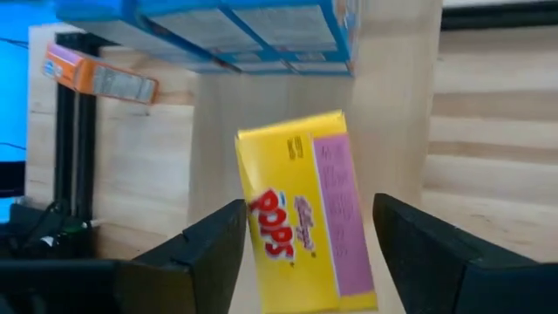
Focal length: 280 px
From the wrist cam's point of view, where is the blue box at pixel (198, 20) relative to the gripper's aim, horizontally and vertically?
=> In its own frame, the gripper should go toward the blue box at pixel (198, 20) by 0.051 m left and 0.069 m up.
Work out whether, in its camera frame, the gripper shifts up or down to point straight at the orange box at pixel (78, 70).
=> Per the wrist feed, pointing the jaws at the orange box at pixel (78, 70) needs a move up.
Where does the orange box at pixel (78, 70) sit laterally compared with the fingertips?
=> To be in line with the orange box at pixel (78, 70), the fingertips should slide 0.265 m left.
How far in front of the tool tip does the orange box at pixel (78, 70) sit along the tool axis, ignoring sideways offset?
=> Only counting the approach direction, the orange box at pixel (78, 70) is forward of the fingertip plane by 0.266 m.
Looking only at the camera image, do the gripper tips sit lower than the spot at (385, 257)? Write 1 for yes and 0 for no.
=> 0.
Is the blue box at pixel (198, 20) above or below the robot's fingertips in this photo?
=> In the photo, the blue box at pixel (198, 20) is above the robot's fingertips.
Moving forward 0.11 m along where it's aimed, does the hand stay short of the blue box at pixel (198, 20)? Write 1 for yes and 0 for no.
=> 0
